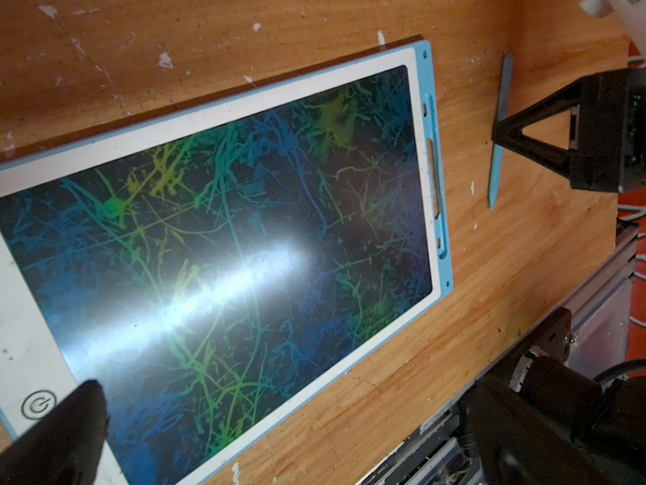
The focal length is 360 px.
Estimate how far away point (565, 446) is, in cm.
7.0
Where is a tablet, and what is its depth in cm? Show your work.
Location: (195, 260)
Opposite edges: (151, 121), (248, 446)
Apparent span = √((248 - 151)² + (446 - 121)²) = 339 px
True span ≈ 18.8 cm
Depth = focal length · true span / apparent span = 360 · 18.8 / 339 = 20.0 cm
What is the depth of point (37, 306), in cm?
15.5
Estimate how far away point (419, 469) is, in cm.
33.8
